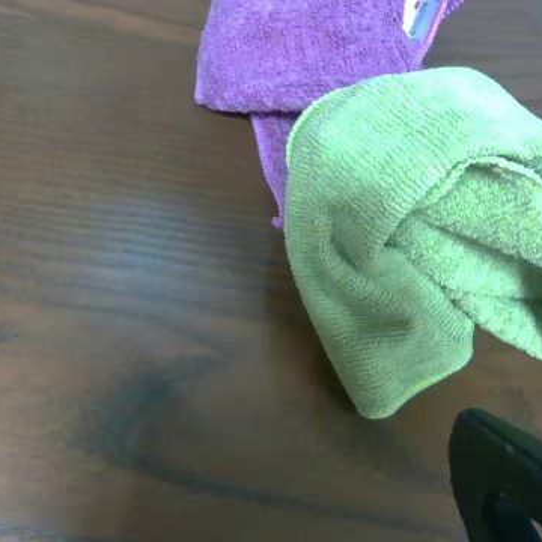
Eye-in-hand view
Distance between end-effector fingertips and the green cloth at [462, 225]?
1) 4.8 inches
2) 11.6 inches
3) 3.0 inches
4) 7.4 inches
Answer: 1
